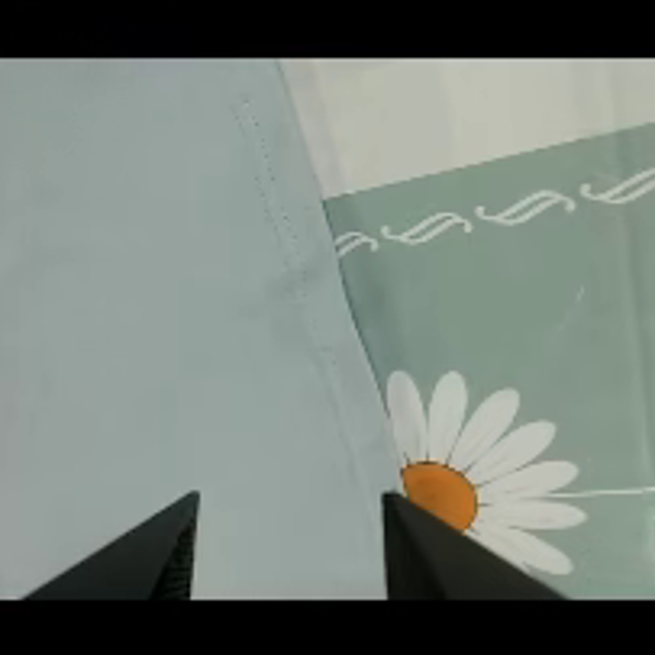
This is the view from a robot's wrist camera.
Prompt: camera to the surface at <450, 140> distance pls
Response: 26.8 centimetres from the camera.

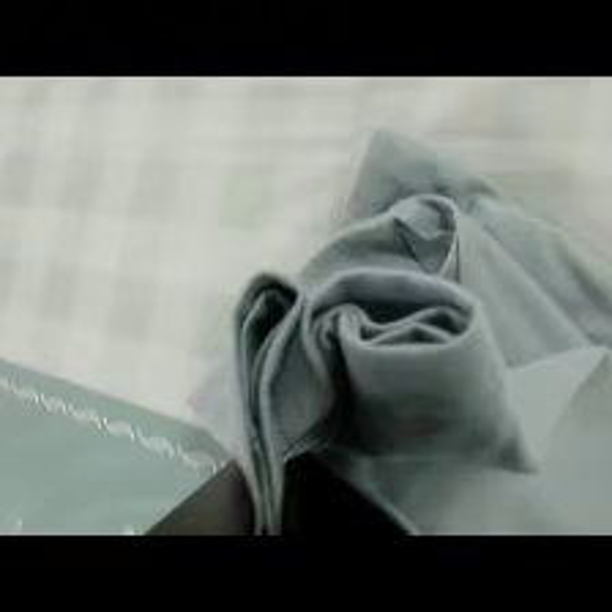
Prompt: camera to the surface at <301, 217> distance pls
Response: 34.1 centimetres from the camera.

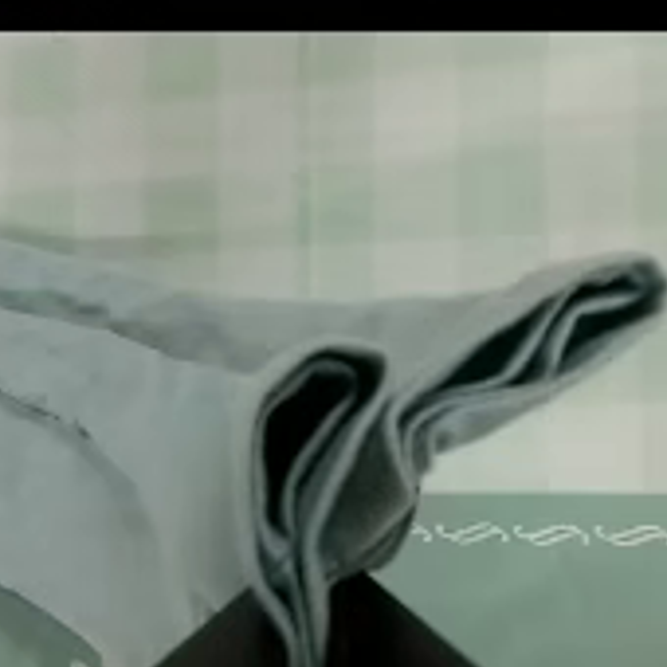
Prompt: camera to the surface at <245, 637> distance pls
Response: 14.6 centimetres from the camera.

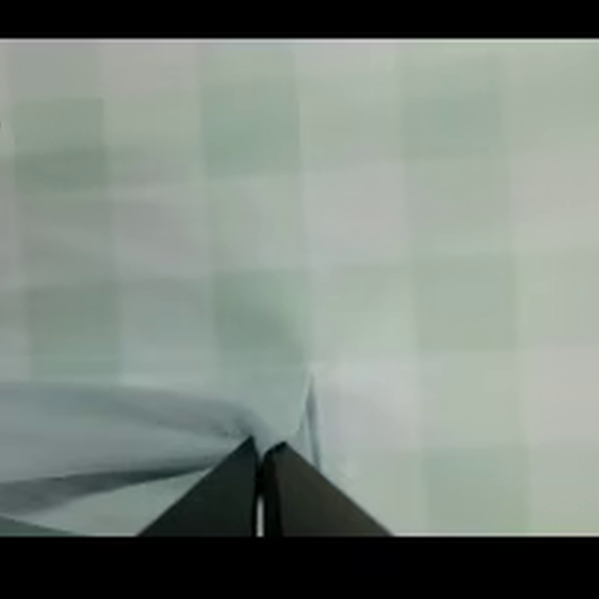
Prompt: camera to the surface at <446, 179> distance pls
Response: 26.9 centimetres from the camera.

